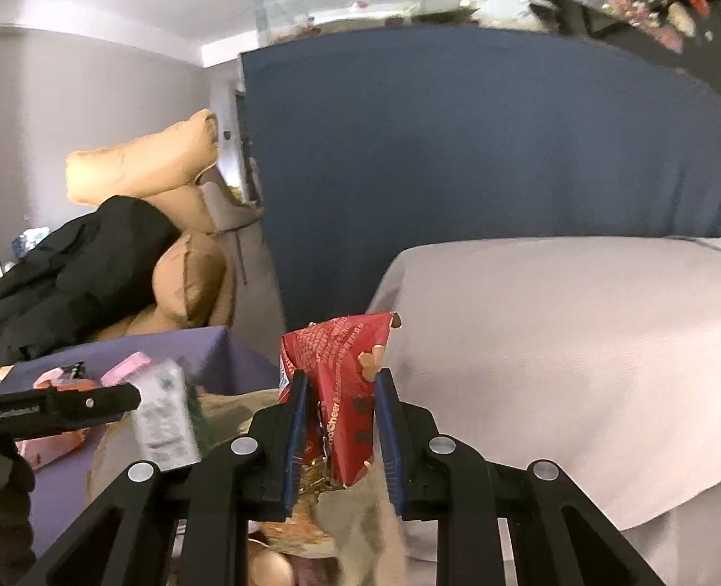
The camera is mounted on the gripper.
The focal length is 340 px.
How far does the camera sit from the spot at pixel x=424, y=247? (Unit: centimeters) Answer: Approximately 36.8 cm.
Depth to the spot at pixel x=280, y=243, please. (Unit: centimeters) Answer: Approximately 42.0 cm.
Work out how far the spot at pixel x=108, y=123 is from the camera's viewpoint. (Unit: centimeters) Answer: I'd estimate 213.6 cm.
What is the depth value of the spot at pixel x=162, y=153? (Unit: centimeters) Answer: Approximately 96.6 cm.
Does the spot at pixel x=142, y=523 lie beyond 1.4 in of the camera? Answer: Yes.
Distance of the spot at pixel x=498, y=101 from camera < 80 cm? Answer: Yes.
